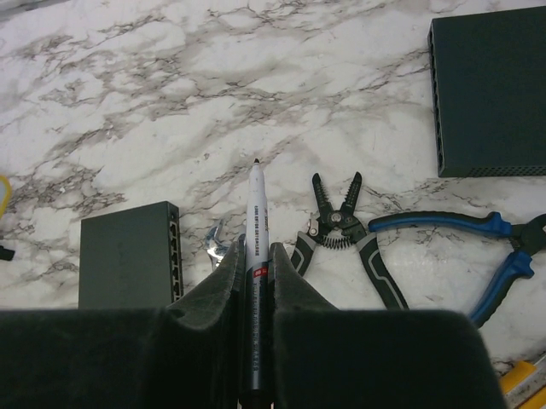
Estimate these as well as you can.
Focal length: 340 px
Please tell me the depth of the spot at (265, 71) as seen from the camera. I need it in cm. 38.1 centimetres.
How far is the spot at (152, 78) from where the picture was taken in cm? 41.5 centimetres.
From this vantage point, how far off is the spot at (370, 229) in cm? 29.6 centimetres.
